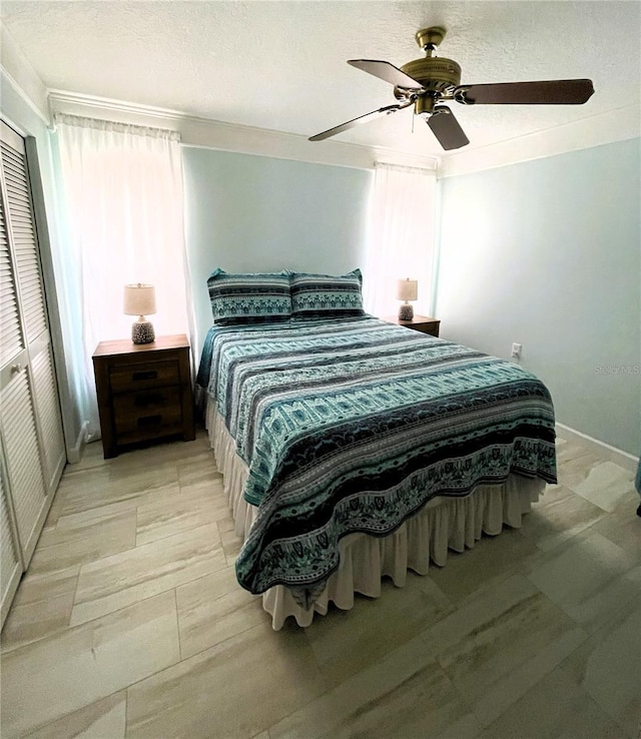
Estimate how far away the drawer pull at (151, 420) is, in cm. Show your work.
Edge pixels: (137, 423), (162, 418)
True size: about 17.5 cm
Size in the image = sqrt((162 - 137)^2 + (423 - 418)^2) = 25 px
Focal length: about 380 px
Distance = focal length * true size / size in the image = 380 * 17.5 / 25 = 266.0 cm
